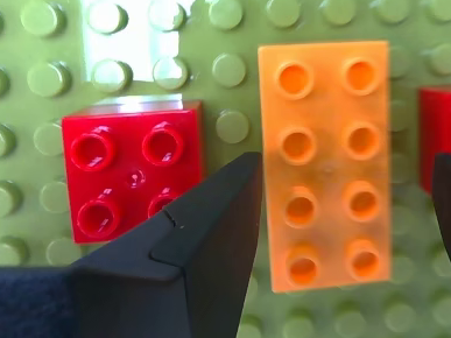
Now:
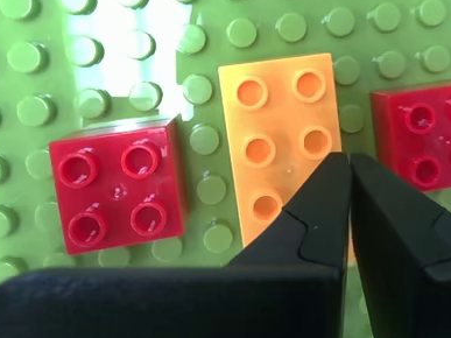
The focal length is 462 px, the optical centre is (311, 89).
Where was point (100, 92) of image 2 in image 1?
[121, 64]
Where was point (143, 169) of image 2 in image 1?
[167, 156]
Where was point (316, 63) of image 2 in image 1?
[371, 51]
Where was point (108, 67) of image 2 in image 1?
[132, 36]
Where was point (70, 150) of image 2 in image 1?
[85, 129]
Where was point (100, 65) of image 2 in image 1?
[123, 34]
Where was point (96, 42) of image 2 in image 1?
[120, 8]
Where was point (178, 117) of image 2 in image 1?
[205, 99]
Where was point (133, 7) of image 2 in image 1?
out of view
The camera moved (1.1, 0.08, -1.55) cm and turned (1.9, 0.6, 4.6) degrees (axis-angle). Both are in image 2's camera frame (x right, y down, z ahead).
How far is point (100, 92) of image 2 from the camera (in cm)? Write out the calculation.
Same point in image 1: (121, 64)
Lens distortion: small
Without the rotation = (121, 64) rotated by (-1.9, -0.6, -4.6) degrees = (115, 95)
Shift in x = 115 - 100 = 15 px
Pixels from centre = 115 - 311 = -196 px
Depth = (focal length * move right - pixels from centre * move ahead) / shift = (462 * 1.1 - (-196) * (-1.55)) / 15 = (508.2 - 303.8) / 15 = 204.4 / 15 = 13.6 cm
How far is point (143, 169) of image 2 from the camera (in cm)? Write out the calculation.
Same point in image 1: (167, 156)
Lens distortion: small
Without the rotation = (167, 156) rotated by (-1.9, -0.6, -4.6) degrees = (167, 184)
Shift in x = 167 - 143 = 24 px
Pixels from centre = 167 - 311 = -144 px
Depth = (focal length * move right - pixels from centre * move ahead) / shift = (462 * 1.1 - (-144) * (-1.55)) / 24 = (508.2 - 223.2) / 24 = 285 / 24 = 11.9 cm
